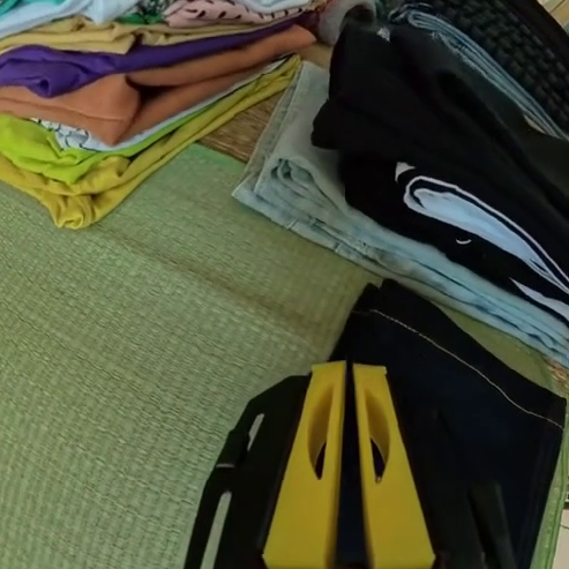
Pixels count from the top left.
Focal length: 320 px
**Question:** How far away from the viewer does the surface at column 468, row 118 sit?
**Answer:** Its depth is about 19.8cm.

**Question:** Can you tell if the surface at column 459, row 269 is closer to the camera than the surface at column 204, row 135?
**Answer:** Yes

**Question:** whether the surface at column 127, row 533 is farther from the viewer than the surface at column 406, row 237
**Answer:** No

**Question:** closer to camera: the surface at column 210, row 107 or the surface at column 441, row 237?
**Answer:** Pretty sure it's the surface at column 441, row 237.

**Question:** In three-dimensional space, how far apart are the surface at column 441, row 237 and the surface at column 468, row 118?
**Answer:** Roughly 12.3cm.

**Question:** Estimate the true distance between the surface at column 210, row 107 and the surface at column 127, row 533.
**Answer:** About 45.7cm.

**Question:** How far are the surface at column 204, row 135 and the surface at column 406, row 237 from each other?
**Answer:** ~27.8cm

